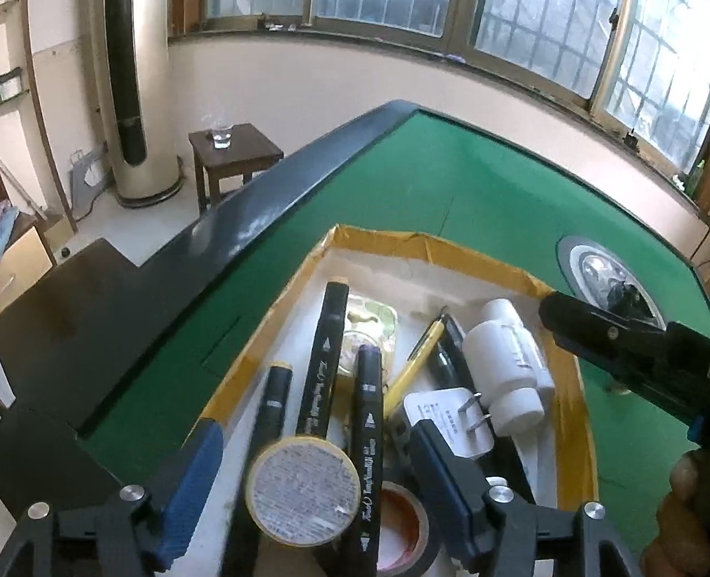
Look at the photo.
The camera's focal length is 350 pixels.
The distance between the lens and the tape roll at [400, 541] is 12.7cm.
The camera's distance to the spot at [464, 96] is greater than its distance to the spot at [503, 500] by 110.0cm.
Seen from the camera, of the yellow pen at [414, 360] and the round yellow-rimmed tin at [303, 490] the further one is the yellow pen.
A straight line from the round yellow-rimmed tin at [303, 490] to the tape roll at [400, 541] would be 7.5cm long.
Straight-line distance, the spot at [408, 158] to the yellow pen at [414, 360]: 36.2cm.
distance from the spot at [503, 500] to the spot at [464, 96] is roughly 142.7cm
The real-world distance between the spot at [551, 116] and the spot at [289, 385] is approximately 142.0cm.
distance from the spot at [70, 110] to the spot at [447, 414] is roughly 195.7cm
